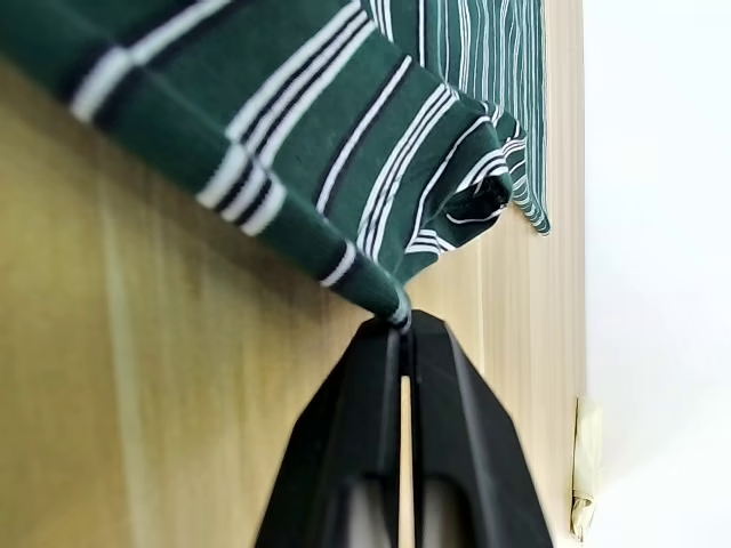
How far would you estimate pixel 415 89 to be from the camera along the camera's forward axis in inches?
4.99

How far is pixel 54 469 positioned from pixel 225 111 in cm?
7.5

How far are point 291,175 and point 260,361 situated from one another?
50 millimetres

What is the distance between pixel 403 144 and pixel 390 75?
2.1 centimetres

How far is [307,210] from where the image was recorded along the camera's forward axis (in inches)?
3.01

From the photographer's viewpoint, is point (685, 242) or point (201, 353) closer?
point (201, 353)

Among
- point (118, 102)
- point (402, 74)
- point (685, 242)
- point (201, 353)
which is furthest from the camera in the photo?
point (685, 242)

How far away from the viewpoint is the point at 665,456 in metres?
0.614

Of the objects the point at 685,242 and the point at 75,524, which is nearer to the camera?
the point at 75,524

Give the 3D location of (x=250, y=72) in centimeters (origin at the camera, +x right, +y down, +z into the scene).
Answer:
(-2.7, -4.9, 7.7)

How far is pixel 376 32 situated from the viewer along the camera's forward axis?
0.110 m

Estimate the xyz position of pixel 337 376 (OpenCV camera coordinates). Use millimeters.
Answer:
(-8, 18, 75)

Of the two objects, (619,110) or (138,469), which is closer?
(138,469)

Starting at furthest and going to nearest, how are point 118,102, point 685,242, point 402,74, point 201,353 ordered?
point 685,242
point 402,74
point 201,353
point 118,102

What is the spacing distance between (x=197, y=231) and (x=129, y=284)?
1.7 centimetres

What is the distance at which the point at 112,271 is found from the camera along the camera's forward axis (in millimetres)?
67

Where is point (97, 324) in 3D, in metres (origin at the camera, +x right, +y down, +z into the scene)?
(-0.052, 0.006, 0.065)

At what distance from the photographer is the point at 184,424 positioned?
0.078 meters

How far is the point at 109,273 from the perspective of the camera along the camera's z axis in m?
0.067

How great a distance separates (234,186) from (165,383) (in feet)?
0.147

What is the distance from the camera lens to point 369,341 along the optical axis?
0.268ft

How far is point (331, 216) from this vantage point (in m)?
0.101

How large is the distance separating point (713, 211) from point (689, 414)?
1.145ft
